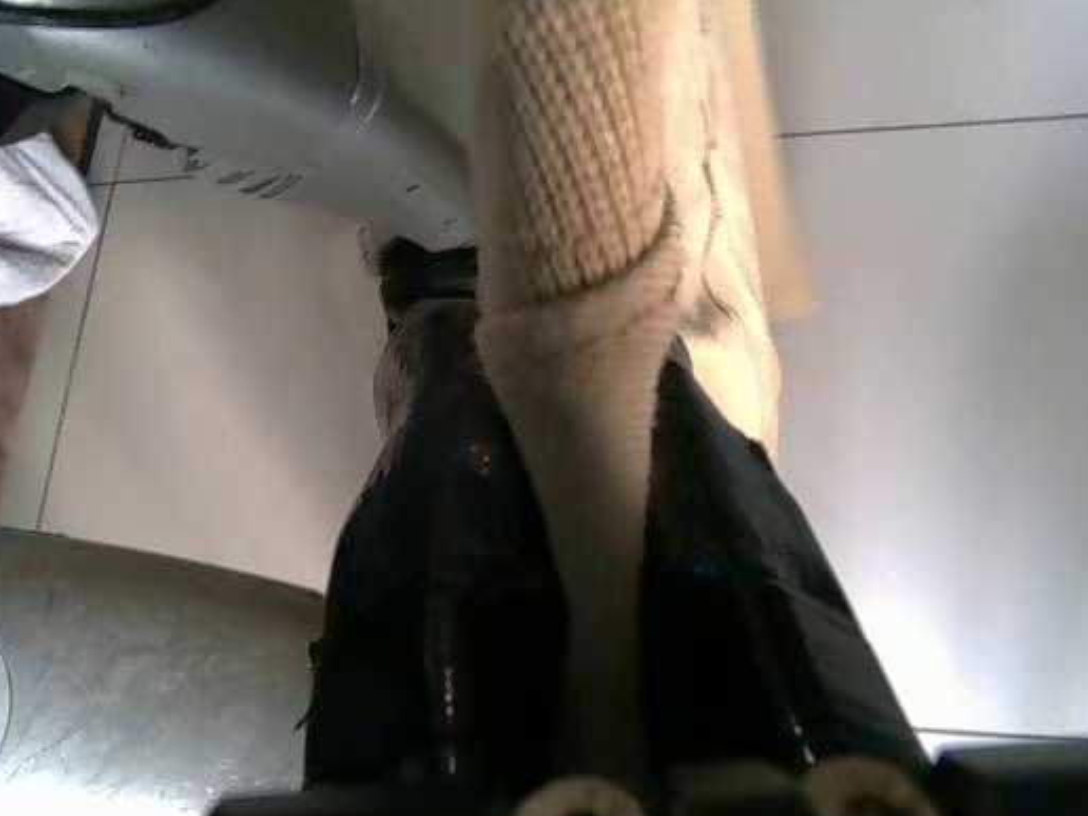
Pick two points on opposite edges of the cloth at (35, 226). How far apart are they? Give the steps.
Physical size: about 16.5 cm
Opposite edges: (13, 305), (58, 149)
Size in pixels = sqrt((58 - 13)^2 + (305 - 149)^2) = 162 px
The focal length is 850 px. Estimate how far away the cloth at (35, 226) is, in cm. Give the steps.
Depth = focal length * physical size / size in pixels = 850 * 16.5 / 162 = 86.6 cm
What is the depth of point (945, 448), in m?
0.668
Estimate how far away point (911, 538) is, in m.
0.654
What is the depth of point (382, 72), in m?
0.327
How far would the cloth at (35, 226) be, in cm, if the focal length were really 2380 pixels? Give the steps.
Depth = focal length * physical size / size in pixels = 2380 * 16.5 / 162 = 242.4 cm
